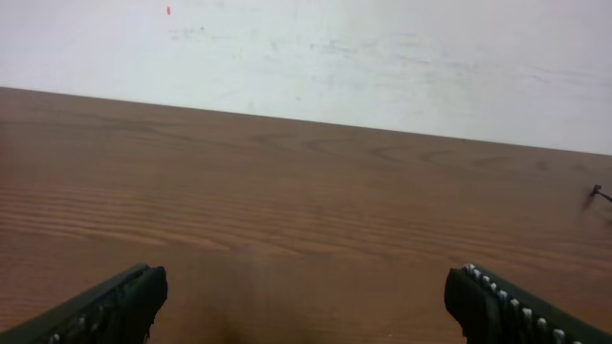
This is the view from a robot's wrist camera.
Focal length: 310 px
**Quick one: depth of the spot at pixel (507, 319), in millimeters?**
~73 mm

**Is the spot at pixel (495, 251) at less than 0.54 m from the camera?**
Yes

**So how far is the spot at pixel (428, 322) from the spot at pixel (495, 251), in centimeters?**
~14.8 cm

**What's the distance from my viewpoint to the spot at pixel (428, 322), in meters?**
~0.270 m

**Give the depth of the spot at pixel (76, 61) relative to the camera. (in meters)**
~0.520 m

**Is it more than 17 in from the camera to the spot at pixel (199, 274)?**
No

